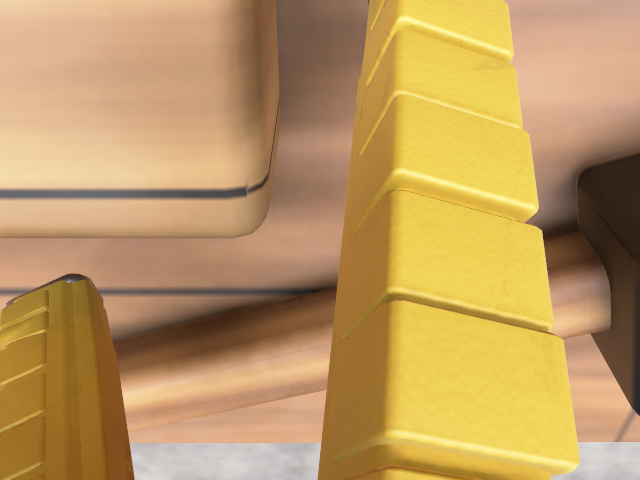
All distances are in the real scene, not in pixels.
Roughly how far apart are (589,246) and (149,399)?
16.1 centimetres

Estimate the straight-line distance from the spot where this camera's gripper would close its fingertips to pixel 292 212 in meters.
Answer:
0.046

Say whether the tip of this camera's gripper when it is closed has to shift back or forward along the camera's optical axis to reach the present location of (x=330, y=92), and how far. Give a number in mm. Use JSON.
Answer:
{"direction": "forward", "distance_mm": 19}

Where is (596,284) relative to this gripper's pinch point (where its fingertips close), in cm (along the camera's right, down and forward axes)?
(8.8, 1.2, 2.5)

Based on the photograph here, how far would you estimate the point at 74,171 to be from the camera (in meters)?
0.107

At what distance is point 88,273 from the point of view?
20.0 cm

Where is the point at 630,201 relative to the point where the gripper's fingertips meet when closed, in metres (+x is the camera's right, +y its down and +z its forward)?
(0.090, -0.012, 0.010)

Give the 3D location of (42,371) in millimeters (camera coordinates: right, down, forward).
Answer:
(-58, 28, 113)

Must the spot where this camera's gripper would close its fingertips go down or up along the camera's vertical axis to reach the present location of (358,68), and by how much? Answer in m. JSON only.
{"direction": "up", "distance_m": 0.051}

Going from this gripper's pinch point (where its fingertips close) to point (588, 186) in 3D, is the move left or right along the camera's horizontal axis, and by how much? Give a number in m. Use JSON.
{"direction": "right", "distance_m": 0.085}

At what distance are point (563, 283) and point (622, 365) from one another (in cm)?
3.5

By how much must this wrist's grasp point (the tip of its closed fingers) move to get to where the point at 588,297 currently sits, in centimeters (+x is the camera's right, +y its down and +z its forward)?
(8.6, 1.6, 2.7)

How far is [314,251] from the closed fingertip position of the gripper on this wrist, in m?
0.054

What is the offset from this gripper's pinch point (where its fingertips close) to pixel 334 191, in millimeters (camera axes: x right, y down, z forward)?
(7, -18, 39)

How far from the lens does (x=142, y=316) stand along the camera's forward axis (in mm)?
214

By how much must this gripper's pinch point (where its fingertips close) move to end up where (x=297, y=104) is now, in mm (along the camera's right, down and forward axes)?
(-4, -42, 21)

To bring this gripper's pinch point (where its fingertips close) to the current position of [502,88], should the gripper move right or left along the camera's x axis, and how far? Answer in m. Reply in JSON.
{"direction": "right", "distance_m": 0.025}

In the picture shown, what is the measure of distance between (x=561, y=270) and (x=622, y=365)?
38 mm

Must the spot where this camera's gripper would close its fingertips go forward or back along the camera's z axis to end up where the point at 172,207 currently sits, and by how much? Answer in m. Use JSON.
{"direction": "back", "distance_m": 0.029}

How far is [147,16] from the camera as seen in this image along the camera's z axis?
0.295ft
